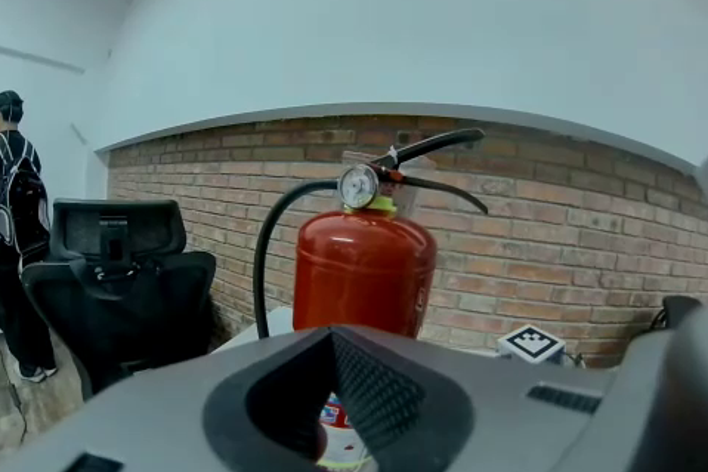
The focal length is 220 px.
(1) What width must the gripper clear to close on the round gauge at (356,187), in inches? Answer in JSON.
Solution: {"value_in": 1.3}
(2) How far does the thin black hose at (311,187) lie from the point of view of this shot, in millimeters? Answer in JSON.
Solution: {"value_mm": 235}
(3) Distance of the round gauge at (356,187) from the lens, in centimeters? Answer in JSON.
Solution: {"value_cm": 18.2}
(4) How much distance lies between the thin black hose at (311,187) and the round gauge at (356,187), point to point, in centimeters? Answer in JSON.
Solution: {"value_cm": 6.8}
